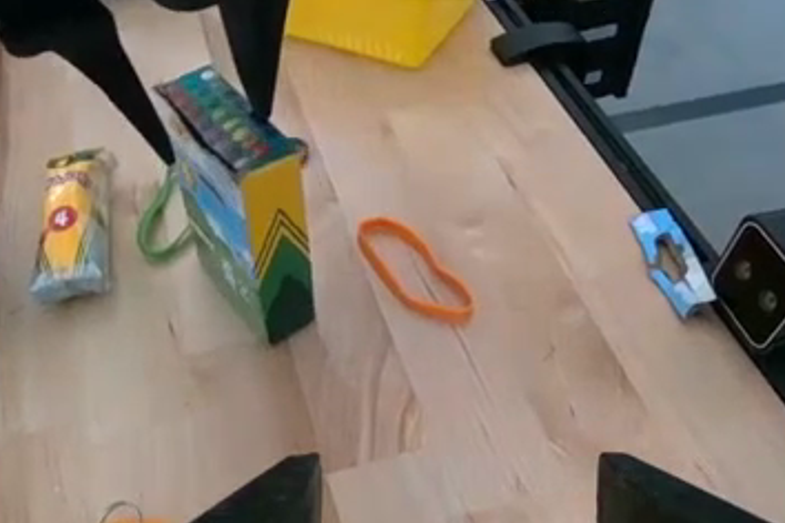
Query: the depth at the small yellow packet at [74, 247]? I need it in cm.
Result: 34 centimeters
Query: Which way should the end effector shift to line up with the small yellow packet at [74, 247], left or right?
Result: Left
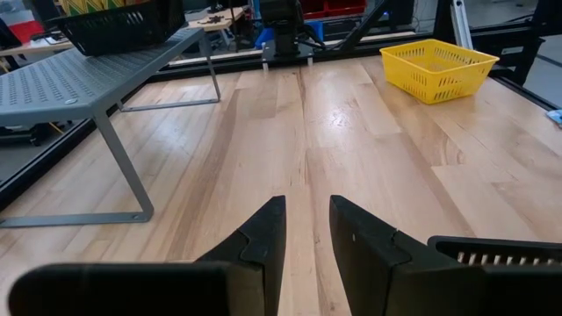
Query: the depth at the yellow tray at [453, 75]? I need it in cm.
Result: 41 centimeters
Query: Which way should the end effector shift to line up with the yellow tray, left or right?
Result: Right
